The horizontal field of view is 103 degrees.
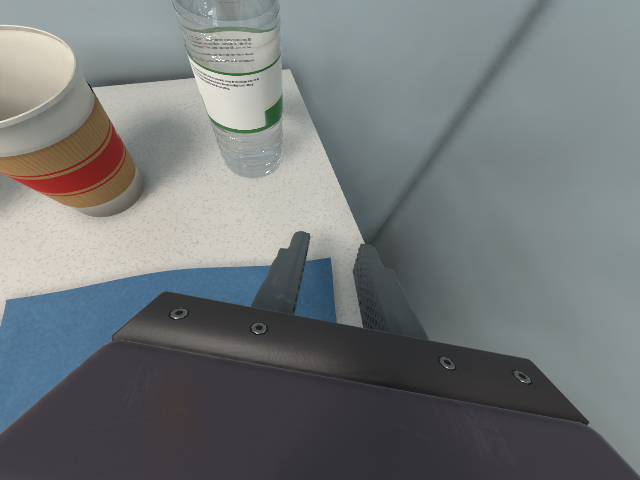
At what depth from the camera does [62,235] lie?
22.1cm

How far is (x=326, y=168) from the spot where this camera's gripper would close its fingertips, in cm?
13.3

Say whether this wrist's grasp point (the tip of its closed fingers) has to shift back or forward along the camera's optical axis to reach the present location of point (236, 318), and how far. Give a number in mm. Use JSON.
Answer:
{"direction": "back", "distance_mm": 117}

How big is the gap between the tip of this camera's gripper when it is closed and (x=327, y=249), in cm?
5.9

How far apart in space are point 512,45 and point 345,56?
31.4 cm

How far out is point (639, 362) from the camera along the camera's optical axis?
1.267 feet

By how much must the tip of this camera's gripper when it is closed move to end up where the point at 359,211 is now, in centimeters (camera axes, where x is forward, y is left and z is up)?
(67.6, -12.4, 10.6)

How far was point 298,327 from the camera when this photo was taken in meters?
0.07

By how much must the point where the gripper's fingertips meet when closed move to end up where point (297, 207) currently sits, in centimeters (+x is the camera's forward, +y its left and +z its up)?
(7.4, 3.2, 4.3)

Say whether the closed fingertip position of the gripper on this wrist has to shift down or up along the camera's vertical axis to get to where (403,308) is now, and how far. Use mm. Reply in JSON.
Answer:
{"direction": "down", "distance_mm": 20}

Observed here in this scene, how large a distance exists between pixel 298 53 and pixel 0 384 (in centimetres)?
43.1

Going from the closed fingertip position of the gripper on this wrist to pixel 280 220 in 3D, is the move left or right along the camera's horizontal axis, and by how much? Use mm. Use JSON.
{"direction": "left", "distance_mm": 48}

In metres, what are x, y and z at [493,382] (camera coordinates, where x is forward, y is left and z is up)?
(0.065, -0.044, -0.036)

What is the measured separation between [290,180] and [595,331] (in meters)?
0.56

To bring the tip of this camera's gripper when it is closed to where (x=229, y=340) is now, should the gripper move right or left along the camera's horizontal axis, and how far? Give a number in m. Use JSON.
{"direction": "left", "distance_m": 0.030}

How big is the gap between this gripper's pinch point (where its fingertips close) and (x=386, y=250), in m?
0.93

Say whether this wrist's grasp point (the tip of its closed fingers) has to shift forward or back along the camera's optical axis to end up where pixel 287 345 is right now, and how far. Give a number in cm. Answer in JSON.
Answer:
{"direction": "back", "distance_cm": 12.3}

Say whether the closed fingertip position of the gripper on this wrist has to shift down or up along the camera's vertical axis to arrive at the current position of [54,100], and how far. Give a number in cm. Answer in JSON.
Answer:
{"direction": "up", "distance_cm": 8.7}

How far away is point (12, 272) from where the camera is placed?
0.20 m

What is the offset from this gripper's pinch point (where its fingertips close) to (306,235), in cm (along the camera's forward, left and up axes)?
(-1.1, 1.8, 1.3)
